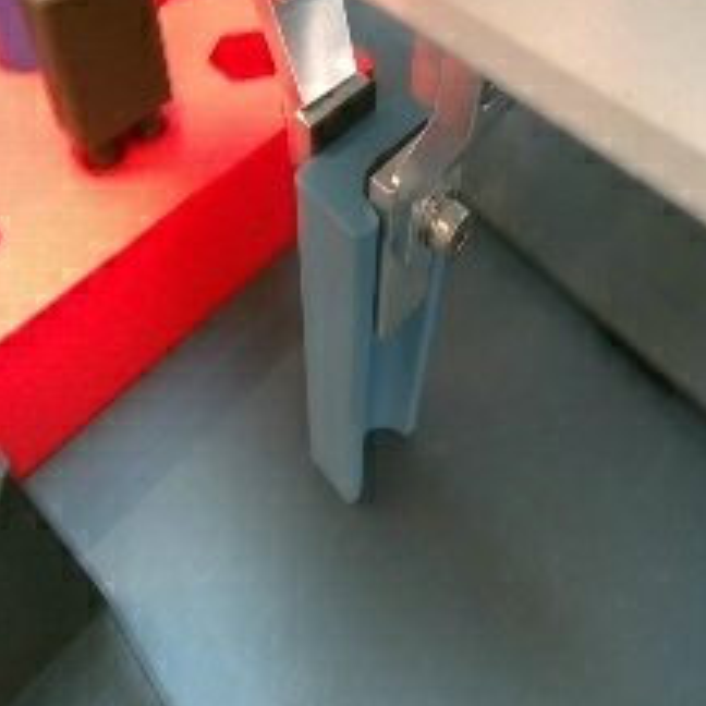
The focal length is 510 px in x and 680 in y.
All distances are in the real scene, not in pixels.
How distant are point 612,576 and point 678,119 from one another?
0.156 m

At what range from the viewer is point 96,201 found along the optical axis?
185 millimetres

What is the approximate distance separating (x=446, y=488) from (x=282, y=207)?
11.8 cm

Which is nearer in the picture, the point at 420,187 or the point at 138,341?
the point at 420,187

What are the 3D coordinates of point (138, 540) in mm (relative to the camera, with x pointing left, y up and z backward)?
(77, -51, -179)

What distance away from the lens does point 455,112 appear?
108 mm

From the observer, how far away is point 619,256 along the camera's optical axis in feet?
0.744

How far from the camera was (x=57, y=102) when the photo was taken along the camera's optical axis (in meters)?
0.176

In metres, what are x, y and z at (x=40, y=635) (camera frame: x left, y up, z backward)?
(0.090, -0.061, -0.142)

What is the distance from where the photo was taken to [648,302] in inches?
8.69

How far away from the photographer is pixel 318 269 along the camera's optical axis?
13.3 centimetres

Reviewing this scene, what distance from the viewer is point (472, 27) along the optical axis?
76mm

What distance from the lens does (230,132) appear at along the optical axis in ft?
0.682

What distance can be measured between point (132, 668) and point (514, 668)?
12.2 cm

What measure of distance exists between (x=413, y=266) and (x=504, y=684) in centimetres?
10.7

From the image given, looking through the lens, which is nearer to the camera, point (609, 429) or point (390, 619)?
point (390, 619)

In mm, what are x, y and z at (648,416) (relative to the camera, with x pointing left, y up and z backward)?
(-125, -20, -217)

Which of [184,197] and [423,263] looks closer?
[423,263]

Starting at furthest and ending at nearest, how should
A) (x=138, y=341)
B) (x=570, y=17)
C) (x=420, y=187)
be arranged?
(x=138, y=341)
(x=420, y=187)
(x=570, y=17)

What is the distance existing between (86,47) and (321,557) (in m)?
0.152

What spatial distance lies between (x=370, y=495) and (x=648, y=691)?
0.340 feet

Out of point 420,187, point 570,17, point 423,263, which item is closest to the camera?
point 570,17

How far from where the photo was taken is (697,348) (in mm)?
212
